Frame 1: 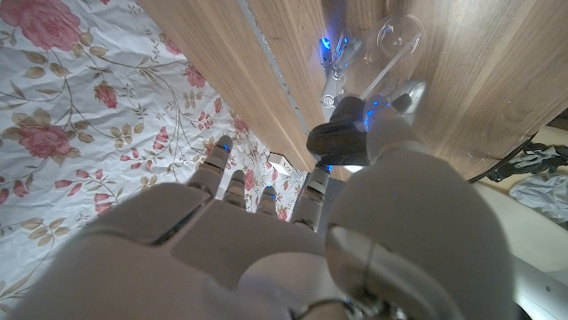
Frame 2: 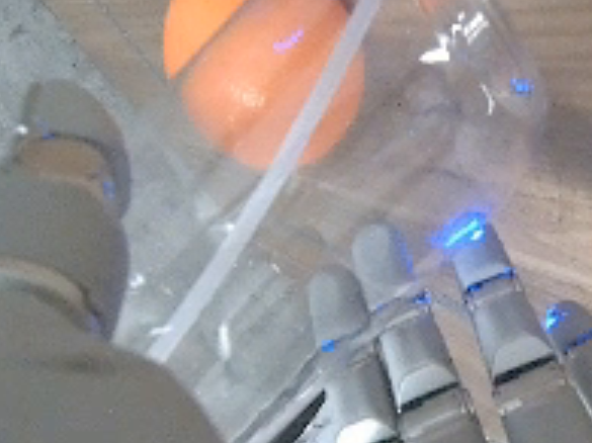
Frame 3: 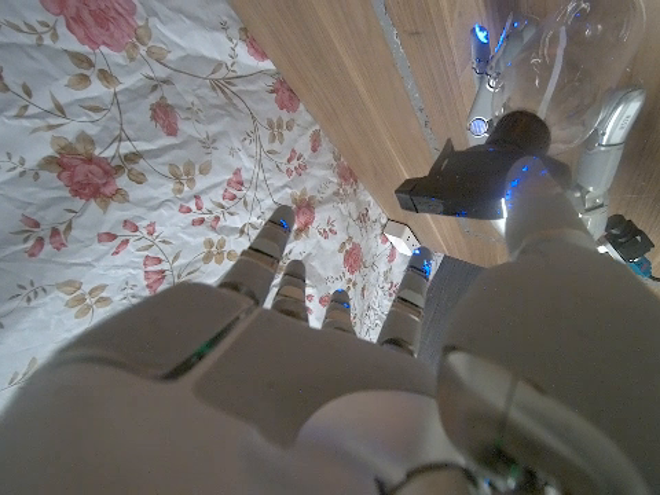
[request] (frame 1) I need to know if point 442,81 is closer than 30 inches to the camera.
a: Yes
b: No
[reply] a
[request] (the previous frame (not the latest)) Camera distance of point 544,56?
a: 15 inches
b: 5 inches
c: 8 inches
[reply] c
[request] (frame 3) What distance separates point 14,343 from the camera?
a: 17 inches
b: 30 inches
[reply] a
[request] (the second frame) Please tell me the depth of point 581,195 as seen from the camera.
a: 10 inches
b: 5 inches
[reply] a
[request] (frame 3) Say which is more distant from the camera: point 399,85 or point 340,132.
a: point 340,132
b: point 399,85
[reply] a
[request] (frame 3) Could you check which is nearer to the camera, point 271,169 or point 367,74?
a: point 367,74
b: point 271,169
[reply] a
